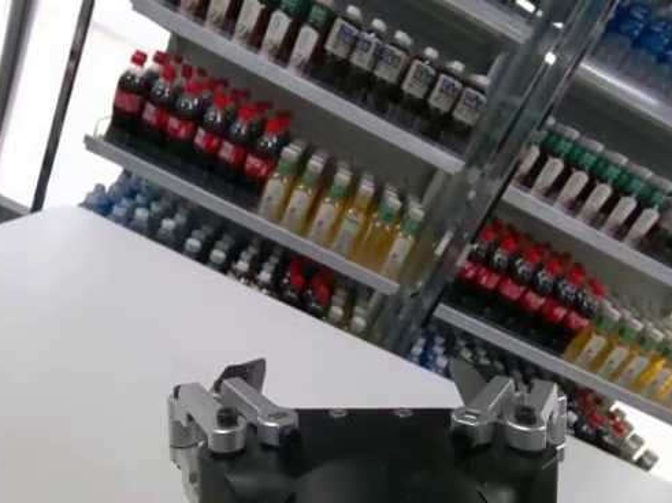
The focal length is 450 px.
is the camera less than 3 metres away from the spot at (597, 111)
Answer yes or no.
Yes.
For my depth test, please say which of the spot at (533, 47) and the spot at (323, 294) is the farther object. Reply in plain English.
Of the spot at (533, 47) and the spot at (323, 294), the more distant from the viewpoint is the spot at (323, 294).
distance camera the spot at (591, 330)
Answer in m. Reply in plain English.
The estimated depth of the spot at (591, 330) from the camera is 1.25 metres.
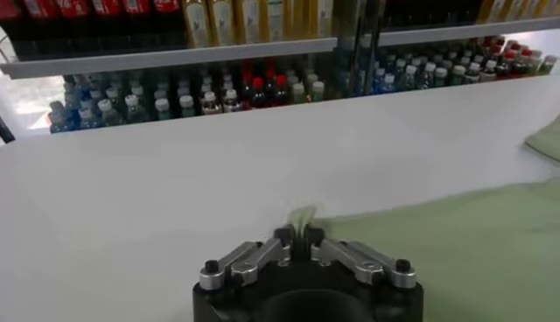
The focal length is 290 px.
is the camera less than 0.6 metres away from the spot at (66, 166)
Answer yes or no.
Yes.
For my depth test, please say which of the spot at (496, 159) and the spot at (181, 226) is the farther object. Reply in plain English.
Of the spot at (496, 159) and the spot at (181, 226), the more distant from the viewpoint is the spot at (496, 159).
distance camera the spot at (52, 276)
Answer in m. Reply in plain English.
The estimated depth of the spot at (52, 276) from the camera is 0.20 metres.
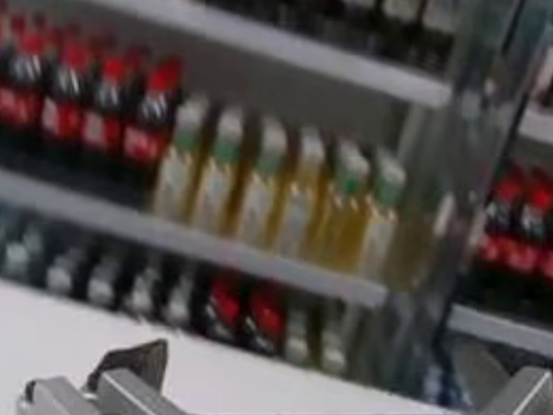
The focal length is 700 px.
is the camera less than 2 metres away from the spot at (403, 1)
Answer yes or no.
Yes.
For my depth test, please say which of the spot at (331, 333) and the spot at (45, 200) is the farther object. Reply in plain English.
Of the spot at (331, 333) and the spot at (45, 200), the more distant from the viewpoint is the spot at (331, 333).
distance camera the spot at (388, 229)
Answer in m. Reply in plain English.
The estimated depth of the spot at (388, 229) from the camera is 1.20 metres.
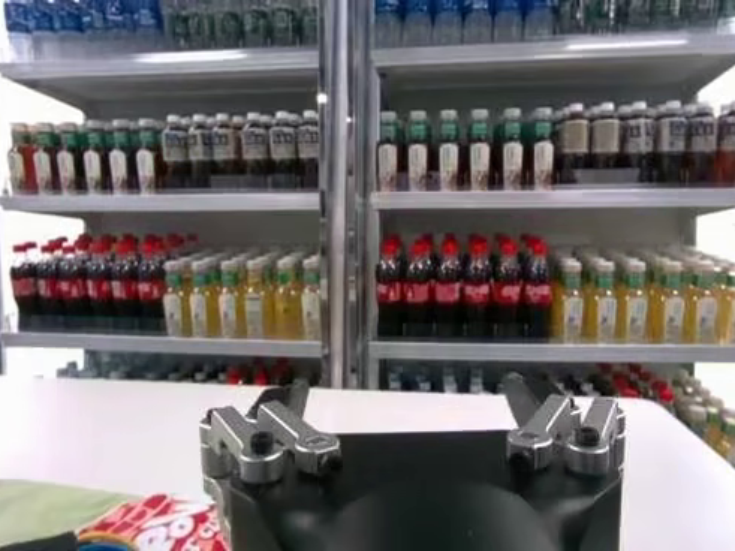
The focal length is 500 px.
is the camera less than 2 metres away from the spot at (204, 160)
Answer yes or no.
Yes.
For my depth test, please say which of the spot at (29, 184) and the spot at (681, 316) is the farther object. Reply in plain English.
Of the spot at (29, 184) and the spot at (681, 316), the more distant from the viewpoint is the spot at (29, 184).
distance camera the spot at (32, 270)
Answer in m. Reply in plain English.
The estimated depth of the spot at (32, 270) from the camera is 1.34 metres.
